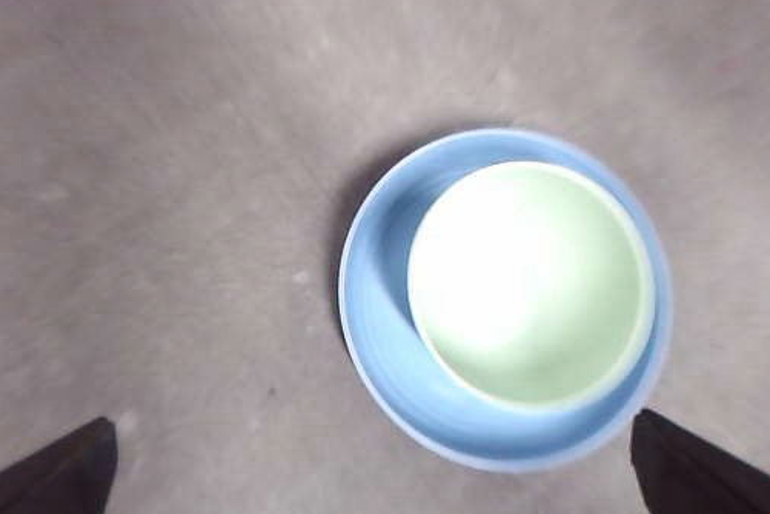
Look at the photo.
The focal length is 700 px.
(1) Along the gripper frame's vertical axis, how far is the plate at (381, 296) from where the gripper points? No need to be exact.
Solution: You'd move 0.09 m down.
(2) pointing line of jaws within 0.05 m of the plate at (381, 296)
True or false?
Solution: false
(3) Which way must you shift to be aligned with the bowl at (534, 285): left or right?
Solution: Going by the photo, right.
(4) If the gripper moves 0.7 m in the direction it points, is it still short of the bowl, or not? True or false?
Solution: false
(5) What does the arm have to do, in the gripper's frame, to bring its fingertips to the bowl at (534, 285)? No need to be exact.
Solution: You'd move 0.10 m right, 0.09 m down and 0.30 m forward.
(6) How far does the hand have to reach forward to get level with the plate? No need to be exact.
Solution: 0.28 m more.
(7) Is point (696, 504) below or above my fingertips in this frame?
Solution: Point (696, 504) appears below the fingertips in the frame.
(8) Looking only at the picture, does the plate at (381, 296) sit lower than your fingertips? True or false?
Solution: False.
